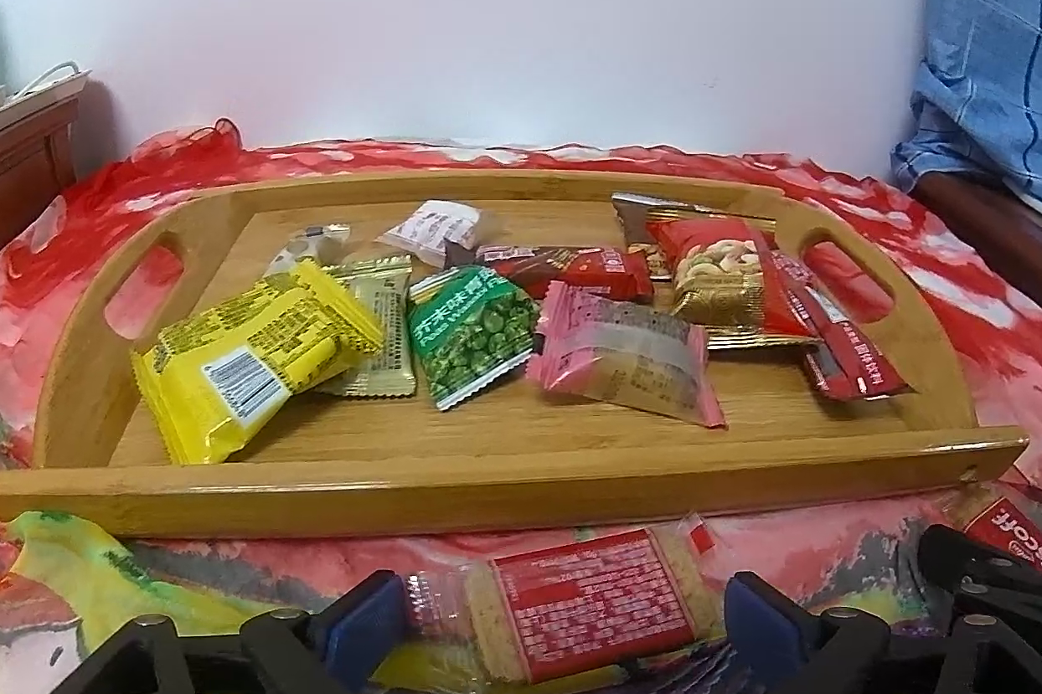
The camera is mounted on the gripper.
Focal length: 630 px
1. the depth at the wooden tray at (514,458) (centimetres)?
around 16.5 cm
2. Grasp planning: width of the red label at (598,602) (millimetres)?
around 43 mm
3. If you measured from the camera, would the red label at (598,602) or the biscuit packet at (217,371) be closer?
the red label
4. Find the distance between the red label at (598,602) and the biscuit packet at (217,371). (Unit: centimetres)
around 14.0 cm
